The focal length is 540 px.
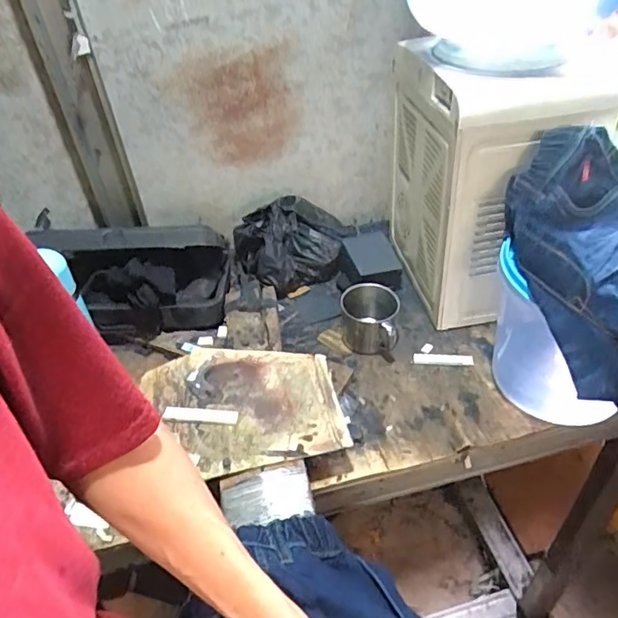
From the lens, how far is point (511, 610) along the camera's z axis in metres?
1.254

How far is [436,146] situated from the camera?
679 millimetres

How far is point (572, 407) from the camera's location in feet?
2.294

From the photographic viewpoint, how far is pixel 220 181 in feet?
3.295

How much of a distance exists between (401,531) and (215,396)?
97.3 cm

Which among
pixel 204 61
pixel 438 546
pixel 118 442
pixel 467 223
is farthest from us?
pixel 438 546

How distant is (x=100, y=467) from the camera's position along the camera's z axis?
1.308 feet

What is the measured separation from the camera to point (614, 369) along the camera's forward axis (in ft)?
1.711

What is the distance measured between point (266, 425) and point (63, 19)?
2.169ft

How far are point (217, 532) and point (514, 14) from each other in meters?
0.612

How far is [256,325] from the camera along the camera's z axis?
0.793 metres

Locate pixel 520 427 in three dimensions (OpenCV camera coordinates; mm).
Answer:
(270, 151, 684)

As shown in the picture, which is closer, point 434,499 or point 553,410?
point 553,410

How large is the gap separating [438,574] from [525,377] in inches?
32.74

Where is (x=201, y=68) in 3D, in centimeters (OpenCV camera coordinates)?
(-17.7, -39.4, 87.7)

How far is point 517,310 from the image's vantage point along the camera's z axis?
2.594 feet

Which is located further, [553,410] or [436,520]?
[436,520]

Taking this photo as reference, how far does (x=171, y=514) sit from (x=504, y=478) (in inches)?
49.69

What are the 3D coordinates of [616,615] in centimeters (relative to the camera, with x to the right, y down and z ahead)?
(72.8, 72.6, 127.0)

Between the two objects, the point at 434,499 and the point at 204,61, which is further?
the point at 434,499

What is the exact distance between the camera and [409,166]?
0.793m

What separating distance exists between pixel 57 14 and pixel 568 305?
31.52 inches

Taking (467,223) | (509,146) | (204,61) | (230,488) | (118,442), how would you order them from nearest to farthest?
(118,442) → (230,488) → (509,146) → (467,223) → (204,61)
